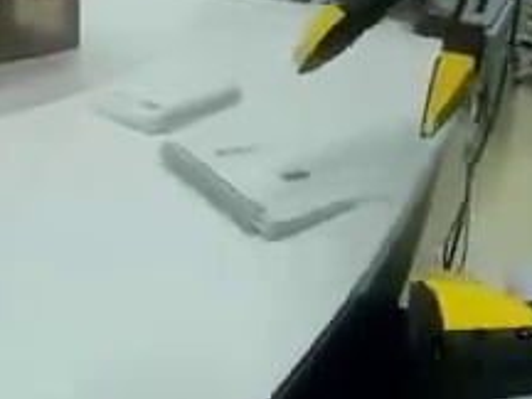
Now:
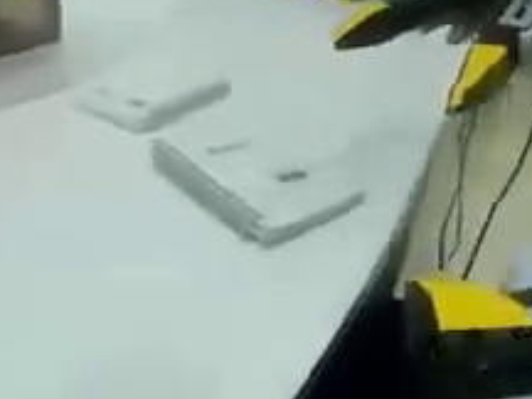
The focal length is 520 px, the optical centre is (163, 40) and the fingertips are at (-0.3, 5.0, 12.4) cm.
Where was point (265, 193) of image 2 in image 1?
[269, 190]
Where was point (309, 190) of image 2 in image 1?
[311, 189]
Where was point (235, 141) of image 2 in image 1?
[244, 144]
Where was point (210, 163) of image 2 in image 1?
[219, 164]
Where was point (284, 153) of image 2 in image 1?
[290, 155]
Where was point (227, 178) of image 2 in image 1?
[234, 177]
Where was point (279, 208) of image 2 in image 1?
[282, 203]
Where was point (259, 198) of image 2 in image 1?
[263, 194]
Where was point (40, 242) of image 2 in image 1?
[53, 233]
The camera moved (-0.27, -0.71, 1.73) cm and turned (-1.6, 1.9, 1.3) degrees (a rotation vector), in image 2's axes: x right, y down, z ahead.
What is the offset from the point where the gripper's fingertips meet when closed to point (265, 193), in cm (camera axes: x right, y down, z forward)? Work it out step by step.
In image 1: (269, 190)
Lens distortion: small
With the camera's turn undone = (269, 190) rotated by (1.6, -1.9, -1.3) degrees = (254, 171)
Parallax in y = 171 − 193 = -22 px
Pixels from centre = 171 − 40 = 131 px
Depth = (focal length × move down − pixels from centre × move ahead) ÷ parallax = (520 × (-0.71) − 131 × 1.73) ÷ (-22) = (-369.2 − 226.63) ÷ (-22) = -595.83 ÷ (-22) = 27.1 cm
Right of the camera ≈ 5.6 cm
Down from the camera ≈ 8.3 cm
From the fingertips = (right, down, depth) − fingertips = (5.6, 8.3, 27.1) − (-0.3, 5.0, 12.4) = (5.9, 3.3, 14.7) cm
Is that point where the fingertips would close? no
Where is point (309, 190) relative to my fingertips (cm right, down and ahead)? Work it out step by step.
In image 1: (311, 189)
Lens distortion: large, but it mostly cancels out here
With the camera's turn undone = (311, 189) rotated by (1.6, -1.9, -1.3) degrees = (295, 169)
Parallax in y = 169 − 190 = -21 px
Pixels from centre = 169 − 40 = 129 px
Depth = (focal length × move down − pixels from centre × move ahead) ÷ parallax = (520 × (-0.71) − 129 × 1.73) ÷ (-21) = (-369.2 − 223.17) ÷ (-21) = -592.37 ÷ (-21) = 28.2 cm
Right of the camera ≈ 8.4 cm
Down from the camera ≈ 8.7 cm
From the fingertips = (right, down, depth) − fingertips = (8.4, 8.7, 28.2) − (-0.3, 5.0, 12.4) = (8.7, 3.7, 15.8) cm
Is that point where the fingertips would close? no
